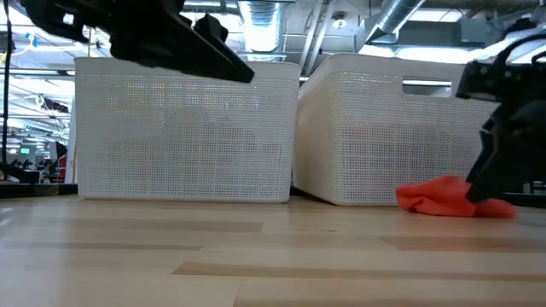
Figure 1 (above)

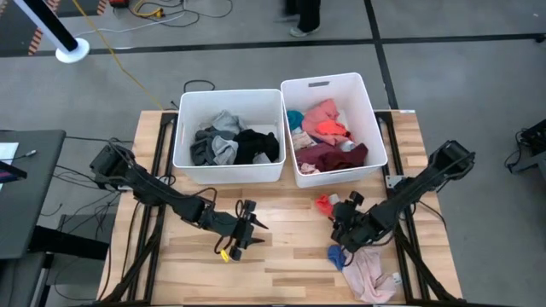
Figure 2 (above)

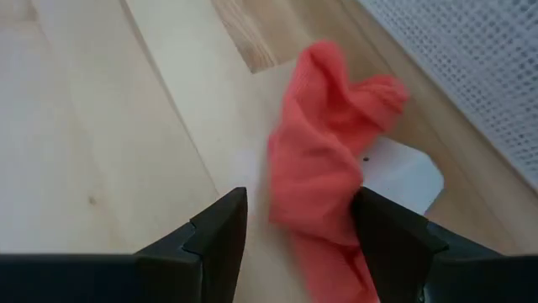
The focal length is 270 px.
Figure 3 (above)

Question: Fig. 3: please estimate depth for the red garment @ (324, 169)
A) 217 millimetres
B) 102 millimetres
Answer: B

